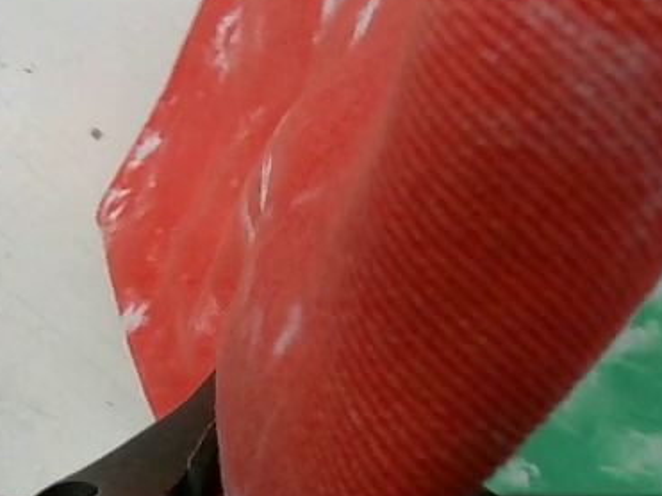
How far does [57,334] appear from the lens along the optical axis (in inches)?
14.54

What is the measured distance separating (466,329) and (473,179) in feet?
0.04

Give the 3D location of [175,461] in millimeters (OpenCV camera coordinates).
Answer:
(-20, 27, 87)

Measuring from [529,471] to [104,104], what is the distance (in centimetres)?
29.8

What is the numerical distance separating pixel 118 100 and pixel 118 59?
0.03 metres

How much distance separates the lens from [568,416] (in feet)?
1.09

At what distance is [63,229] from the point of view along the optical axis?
0.38 meters

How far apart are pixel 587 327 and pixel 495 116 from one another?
0.02m

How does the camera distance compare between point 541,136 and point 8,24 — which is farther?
point 8,24

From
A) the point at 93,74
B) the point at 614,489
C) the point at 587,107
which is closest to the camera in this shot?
the point at 587,107

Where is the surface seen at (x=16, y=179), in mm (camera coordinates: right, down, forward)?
(-174, -38, 388)

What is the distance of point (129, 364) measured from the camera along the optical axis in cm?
36.5

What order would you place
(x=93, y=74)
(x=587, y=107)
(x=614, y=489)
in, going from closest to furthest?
(x=587, y=107)
(x=614, y=489)
(x=93, y=74)

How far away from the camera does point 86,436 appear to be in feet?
1.17

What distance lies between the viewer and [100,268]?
0.38 metres

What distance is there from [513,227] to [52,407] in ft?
1.17

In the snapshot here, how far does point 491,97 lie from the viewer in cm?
5.1

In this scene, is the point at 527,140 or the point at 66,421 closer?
the point at 527,140

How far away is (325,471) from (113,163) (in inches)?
13.95

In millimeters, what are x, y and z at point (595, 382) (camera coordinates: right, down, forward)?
(128, 66, 335)

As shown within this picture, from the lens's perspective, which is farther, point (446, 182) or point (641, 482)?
point (641, 482)

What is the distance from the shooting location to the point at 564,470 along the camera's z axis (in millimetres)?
327

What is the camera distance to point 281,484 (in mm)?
67
